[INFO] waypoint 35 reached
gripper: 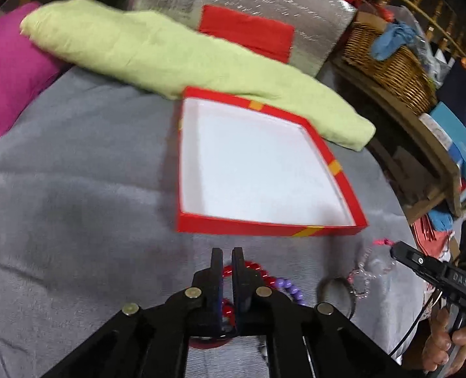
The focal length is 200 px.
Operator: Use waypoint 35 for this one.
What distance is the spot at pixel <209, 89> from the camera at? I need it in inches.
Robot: The camera sees the spot at pixel <209, 89> at a depth of 12.6 inches.
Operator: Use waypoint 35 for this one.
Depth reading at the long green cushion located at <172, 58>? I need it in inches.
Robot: The long green cushion located at <172, 58> lies at roughly 10.6 inches from the camera.
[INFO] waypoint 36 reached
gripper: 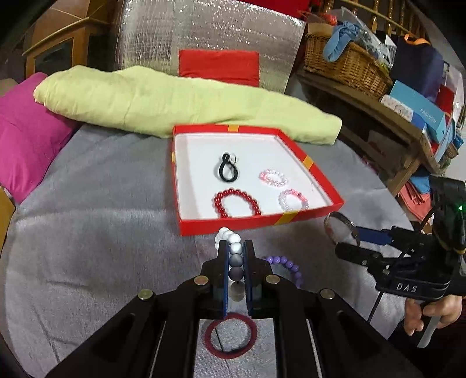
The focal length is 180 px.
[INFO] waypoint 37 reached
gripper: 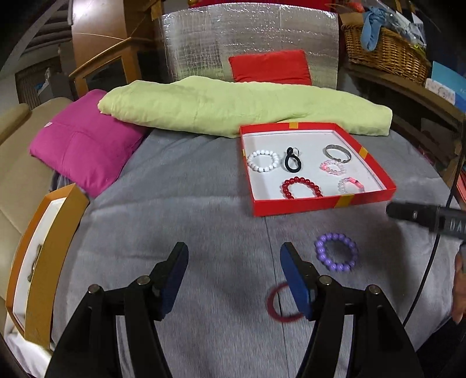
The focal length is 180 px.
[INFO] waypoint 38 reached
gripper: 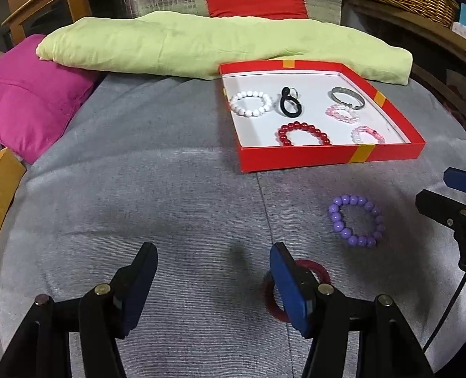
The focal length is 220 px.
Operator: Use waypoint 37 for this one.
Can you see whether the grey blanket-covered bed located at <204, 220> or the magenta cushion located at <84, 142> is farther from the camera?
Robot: Checking the grey blanket-covered bed located at <204, 220> against the magenta cushion located at <84, 142>, the farther from the camera turns out to be the magenta cushion.
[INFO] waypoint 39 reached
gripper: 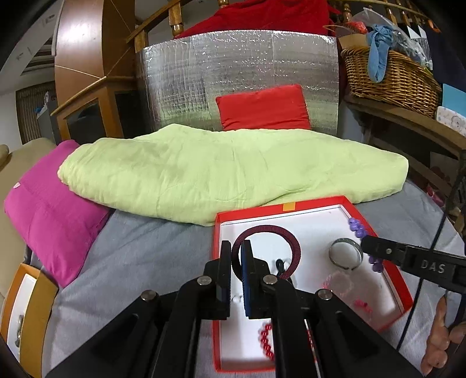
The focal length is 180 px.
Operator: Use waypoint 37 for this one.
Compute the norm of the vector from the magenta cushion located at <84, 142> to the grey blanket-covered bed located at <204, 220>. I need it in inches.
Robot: Straight-line distance, the magenta cushion located at <84, 142> to the grey blanket-covered bed located at <204, 220>: 15.0 inches.
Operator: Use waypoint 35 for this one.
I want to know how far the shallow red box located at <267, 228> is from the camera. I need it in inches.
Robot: Relative to the camera, the shallow red box located at <267, 228> sits at a depth of 7.1 inches.
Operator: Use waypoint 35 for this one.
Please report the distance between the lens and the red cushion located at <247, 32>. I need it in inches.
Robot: The depth of the red cushion located at <247, 32> is 24.8 inches.
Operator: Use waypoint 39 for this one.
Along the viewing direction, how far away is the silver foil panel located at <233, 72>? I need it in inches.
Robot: In camera coordinates, the silver foil panel located at <233, 72> has a depth of 26.6 inches.
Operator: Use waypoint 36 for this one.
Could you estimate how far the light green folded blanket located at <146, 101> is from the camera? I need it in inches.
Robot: Seen from the camera, the light green folded blanket located at <146, 101> lies at a depth of 11.6 inches.
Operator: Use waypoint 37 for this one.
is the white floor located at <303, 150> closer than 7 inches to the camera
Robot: No.
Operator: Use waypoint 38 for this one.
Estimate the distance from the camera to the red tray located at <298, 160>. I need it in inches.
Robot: The red tray located at <298, 160> has a depth from the camera of 8.2 inches.
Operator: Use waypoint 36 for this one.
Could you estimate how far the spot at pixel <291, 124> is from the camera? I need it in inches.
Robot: From the lens, the spot at pixel <291, 124> is about 17.0 inches away.
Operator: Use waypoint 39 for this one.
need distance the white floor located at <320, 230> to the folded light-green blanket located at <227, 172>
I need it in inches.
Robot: The Euclidean distance from the white floor located at <320, 230> to the folded light-green blanket located at <227, 172> measures 8.0 inches.
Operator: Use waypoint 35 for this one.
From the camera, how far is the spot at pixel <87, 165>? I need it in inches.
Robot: The depth of the spot at pixel <87, 165> is 6.9 inches.
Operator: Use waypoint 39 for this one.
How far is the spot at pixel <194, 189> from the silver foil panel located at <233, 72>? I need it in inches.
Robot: Straight-line distance, the spot at pixel <194, 189> to the silver foil panel located at <233, 72>: 26.7 inches.
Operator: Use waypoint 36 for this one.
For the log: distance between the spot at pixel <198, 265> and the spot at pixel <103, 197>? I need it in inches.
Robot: The vector from the spot at pixel <198, 265> to the spot at pixel <103, 197> has a length of 6.9 inches.
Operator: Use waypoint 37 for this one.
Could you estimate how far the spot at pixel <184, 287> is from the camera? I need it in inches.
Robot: The picture puts the spot at pixel <184, 287> at a depth of 7.1 inches.
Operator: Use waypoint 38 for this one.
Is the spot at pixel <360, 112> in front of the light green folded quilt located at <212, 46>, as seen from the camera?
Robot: Yes.
